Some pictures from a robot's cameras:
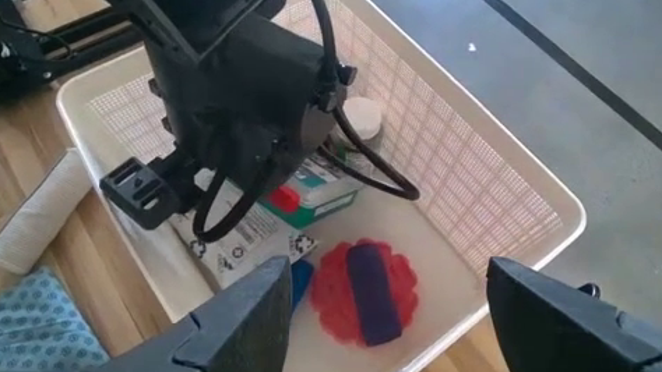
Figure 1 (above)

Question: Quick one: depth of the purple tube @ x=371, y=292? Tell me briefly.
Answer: It's 485 mm away.

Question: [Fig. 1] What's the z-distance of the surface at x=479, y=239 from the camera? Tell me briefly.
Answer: About 499 mm from the camera.

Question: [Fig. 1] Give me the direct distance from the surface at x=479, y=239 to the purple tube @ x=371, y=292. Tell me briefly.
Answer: Around 135 mm, point to point.

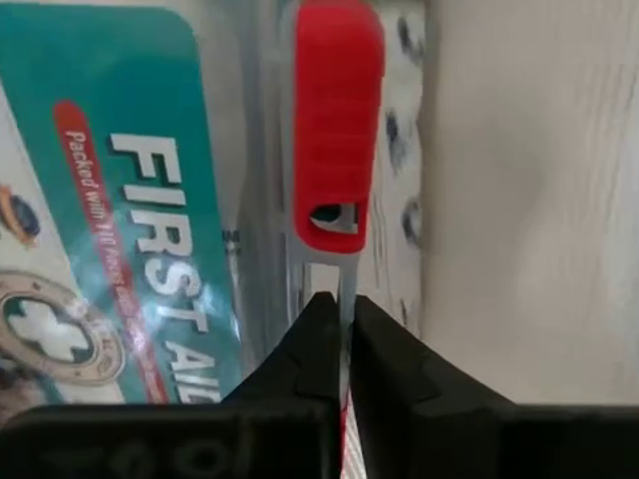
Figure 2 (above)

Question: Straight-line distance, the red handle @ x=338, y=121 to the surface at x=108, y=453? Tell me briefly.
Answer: I get 58 mm.

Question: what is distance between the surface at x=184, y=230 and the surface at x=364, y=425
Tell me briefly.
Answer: Looks like 75 mm.

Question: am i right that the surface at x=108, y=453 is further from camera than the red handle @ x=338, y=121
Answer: No.

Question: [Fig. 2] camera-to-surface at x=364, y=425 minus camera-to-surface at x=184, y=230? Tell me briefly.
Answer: Roughly -43 mm.

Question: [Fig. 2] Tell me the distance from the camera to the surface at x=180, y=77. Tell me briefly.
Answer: I'd estimate 108 mm.

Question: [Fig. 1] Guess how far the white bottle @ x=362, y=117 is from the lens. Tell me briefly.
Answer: About 517 mm.

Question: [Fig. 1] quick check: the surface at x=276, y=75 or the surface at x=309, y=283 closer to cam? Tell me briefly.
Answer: The surface at x=276, y=75 is the nearer one.

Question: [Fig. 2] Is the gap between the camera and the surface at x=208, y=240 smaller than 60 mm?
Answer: No.

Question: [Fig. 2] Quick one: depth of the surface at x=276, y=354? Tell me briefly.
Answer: About 73 mm.

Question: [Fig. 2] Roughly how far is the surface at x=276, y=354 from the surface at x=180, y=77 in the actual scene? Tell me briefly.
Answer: Approximately 75 mm.

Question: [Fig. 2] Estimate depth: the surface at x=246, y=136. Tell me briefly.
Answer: 114 mm from the camera.

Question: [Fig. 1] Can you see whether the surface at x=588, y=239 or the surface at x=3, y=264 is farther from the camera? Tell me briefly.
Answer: The farther one is the surface at x=588, y=239.

